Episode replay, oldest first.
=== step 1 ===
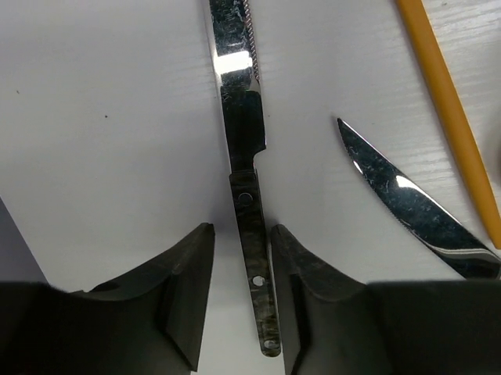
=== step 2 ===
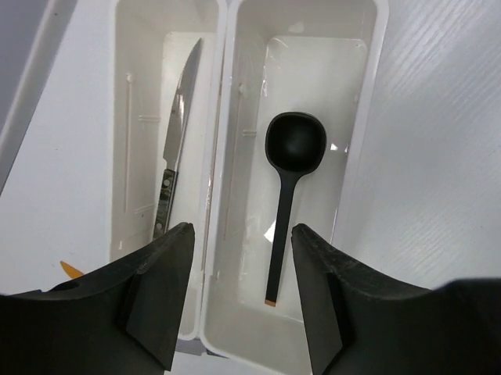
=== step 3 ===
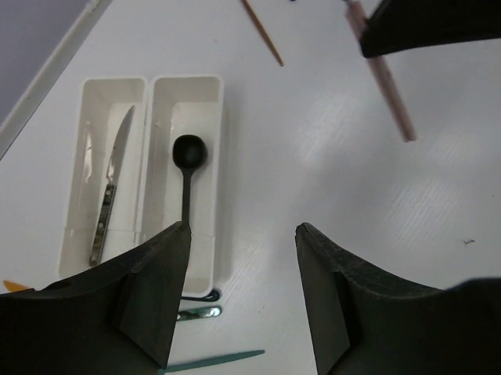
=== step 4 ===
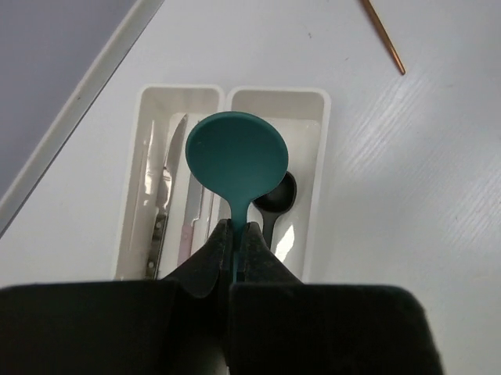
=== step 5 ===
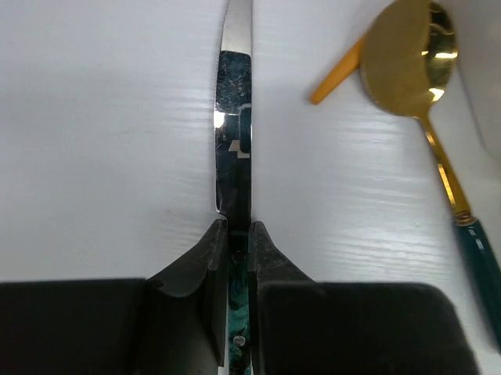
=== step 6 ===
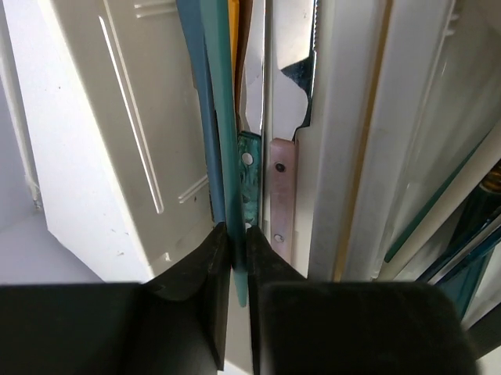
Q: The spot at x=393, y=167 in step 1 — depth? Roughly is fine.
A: 13cm
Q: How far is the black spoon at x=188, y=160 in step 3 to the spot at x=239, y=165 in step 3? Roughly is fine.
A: 7cm
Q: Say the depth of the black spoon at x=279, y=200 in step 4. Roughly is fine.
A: 31cm
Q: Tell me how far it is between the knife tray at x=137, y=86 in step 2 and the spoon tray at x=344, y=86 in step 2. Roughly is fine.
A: 17cm
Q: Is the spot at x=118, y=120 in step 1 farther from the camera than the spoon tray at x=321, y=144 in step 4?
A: No
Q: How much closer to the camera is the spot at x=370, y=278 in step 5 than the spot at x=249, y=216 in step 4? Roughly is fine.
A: 18cm
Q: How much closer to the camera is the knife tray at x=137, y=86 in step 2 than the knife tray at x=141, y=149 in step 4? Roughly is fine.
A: 6cm
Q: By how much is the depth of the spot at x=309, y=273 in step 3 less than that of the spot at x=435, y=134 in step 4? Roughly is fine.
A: 19cm
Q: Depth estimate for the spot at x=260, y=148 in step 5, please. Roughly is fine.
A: 14cm
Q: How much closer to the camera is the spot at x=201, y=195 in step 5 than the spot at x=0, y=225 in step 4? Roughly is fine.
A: 27cm
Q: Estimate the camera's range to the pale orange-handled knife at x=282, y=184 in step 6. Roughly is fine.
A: 15cm
